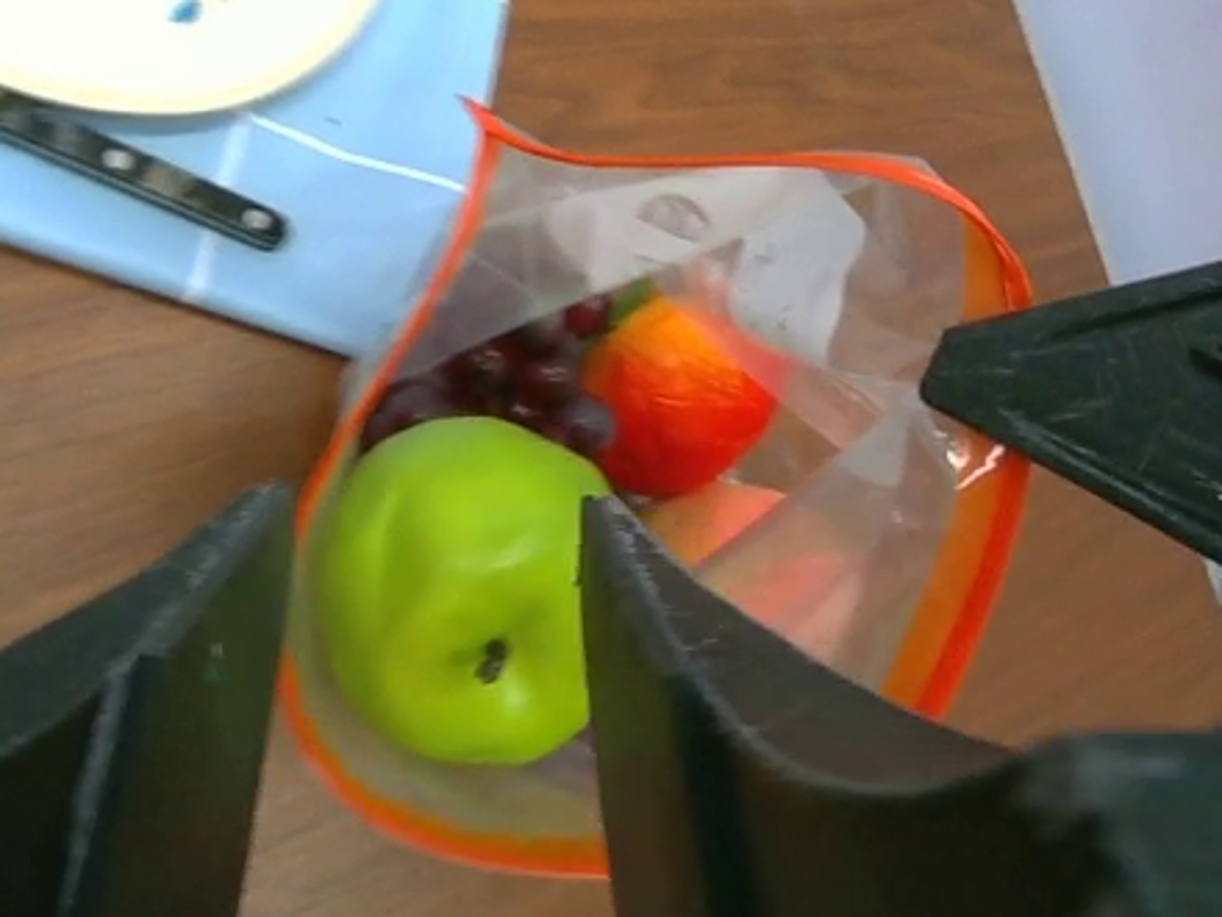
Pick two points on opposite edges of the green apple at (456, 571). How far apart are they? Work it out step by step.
Physical size ≈ 7.6 cm
Edges: (440, 761), (470, 417)
Apparent size = √((470 - 440)² + (761 - 417)²) = 345 px
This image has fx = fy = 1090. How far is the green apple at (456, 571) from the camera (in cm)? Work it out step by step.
Depth = focal length × physical size / apparent size = 1090 × 7.6 / 345 = 24.0 cm
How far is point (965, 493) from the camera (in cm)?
17.3
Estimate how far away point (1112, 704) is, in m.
0.522
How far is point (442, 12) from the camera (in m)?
0.406
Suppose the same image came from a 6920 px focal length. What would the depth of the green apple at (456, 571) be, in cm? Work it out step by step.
Depth = focal length × physical size / apparent size = 6920 × 7.6 / 345 = 152.4 cm
